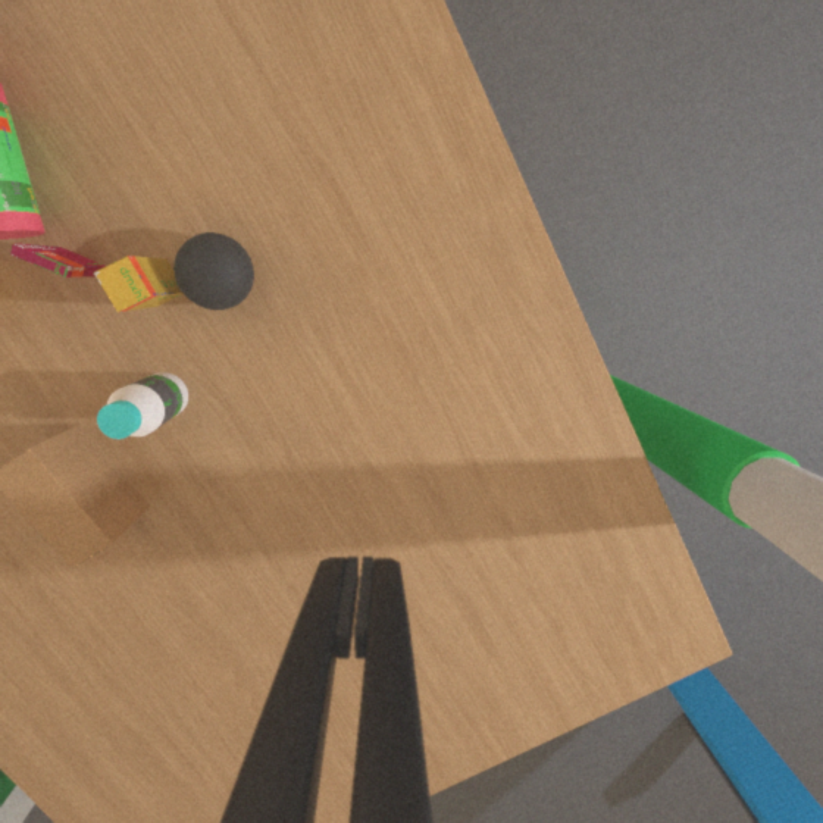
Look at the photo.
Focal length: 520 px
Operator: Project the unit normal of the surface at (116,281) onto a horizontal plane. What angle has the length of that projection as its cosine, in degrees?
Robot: 90°
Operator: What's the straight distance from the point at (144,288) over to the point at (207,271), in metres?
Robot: 0.051m
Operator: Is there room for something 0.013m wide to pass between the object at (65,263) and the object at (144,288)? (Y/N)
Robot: Y
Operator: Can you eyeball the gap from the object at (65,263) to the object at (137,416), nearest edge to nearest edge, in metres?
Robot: 0.098m
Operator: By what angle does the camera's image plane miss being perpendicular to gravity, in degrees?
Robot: 15°
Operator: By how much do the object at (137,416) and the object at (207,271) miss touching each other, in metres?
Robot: 0.082m
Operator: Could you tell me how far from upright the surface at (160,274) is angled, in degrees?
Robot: 0°
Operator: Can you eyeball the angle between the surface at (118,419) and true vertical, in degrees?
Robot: 90°
